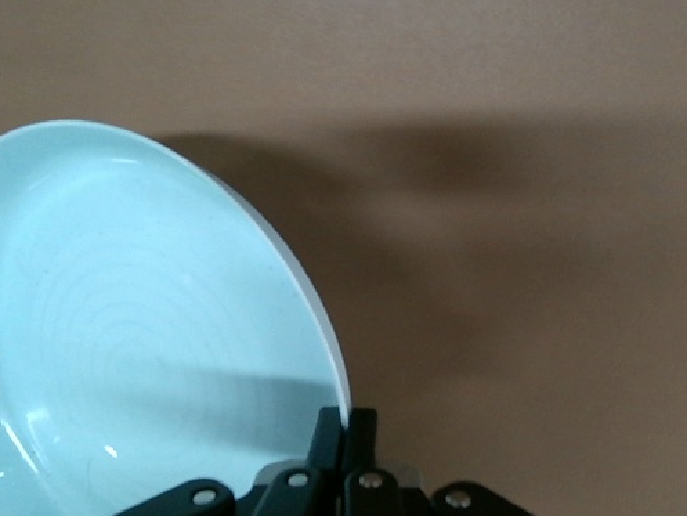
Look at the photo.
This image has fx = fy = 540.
> What distance separates the spot at pixel (208,332) from the camera in inches? Digits only.
7.3
> distance from camera to the spot at pixel (120,44) in inches? Digits only.
8.7
> Which is at less depth: the spot at pixel (11,392) or the spot at pixel (601,507)?
spot at pixel (11,392)
